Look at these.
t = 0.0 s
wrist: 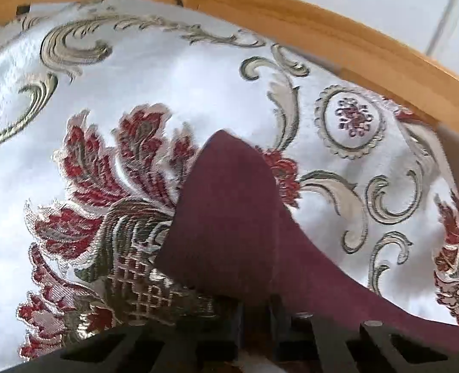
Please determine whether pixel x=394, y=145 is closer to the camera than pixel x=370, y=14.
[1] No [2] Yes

2

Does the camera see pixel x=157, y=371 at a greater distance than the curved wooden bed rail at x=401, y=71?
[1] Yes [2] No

2

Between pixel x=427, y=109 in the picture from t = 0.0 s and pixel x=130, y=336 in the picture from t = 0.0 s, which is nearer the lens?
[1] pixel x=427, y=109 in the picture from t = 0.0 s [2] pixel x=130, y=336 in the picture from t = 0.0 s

2

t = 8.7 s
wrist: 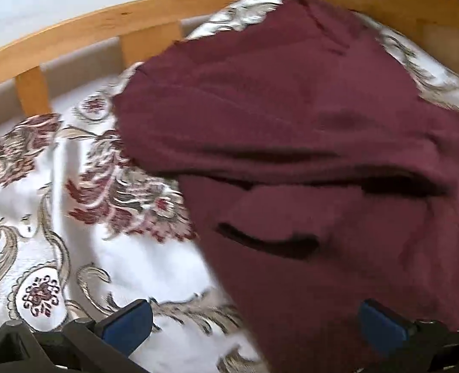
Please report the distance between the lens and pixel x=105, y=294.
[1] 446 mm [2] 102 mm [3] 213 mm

3

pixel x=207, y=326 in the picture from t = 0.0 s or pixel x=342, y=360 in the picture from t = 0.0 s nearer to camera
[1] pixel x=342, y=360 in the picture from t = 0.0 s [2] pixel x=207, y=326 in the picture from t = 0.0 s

1

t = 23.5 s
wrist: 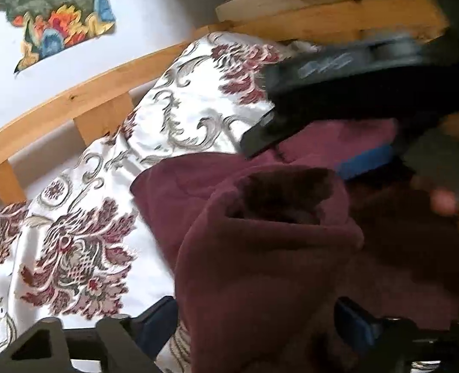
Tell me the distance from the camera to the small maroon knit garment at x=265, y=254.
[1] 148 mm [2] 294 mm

1

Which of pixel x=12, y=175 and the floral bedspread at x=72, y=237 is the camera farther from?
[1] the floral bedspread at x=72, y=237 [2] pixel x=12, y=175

2

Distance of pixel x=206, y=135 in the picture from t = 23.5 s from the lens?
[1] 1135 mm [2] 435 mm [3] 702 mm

2

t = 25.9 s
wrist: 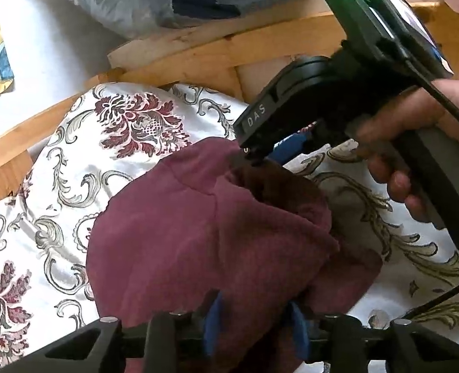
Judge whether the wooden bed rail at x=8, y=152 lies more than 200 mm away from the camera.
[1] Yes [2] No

1

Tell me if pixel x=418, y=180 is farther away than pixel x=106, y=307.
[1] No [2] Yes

1

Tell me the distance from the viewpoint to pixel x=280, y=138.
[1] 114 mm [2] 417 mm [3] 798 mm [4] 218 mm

4

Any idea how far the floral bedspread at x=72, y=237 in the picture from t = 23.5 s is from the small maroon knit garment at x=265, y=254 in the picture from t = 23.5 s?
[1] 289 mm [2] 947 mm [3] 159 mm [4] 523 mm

1

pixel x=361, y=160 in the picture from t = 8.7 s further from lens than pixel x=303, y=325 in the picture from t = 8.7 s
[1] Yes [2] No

1

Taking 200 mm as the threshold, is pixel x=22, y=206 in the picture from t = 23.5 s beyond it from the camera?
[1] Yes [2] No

1

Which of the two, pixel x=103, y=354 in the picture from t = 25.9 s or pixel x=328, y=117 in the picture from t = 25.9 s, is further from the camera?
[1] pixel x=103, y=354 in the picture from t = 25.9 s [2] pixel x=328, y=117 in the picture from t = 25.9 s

2

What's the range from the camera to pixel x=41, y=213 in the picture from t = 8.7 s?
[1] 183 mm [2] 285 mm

2

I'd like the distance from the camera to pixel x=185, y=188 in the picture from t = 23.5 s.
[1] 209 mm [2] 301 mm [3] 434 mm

2

